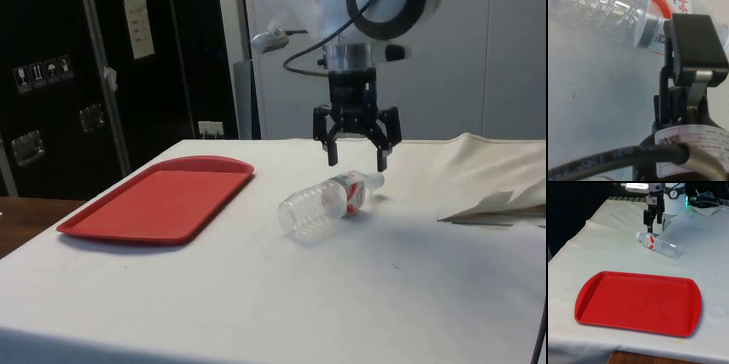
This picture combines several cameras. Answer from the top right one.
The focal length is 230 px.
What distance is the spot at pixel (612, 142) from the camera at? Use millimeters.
Estimated at 484 millimeters.

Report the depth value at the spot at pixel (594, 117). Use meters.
Looks like 0.432 meters.

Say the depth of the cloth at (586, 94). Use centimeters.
It's 39.1 centimeters away.

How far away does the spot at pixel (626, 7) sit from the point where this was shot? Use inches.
Looks like 9.2 inches.

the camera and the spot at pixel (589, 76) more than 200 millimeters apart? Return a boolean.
True

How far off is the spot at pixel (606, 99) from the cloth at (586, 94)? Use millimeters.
Approximately 34 millimeters.

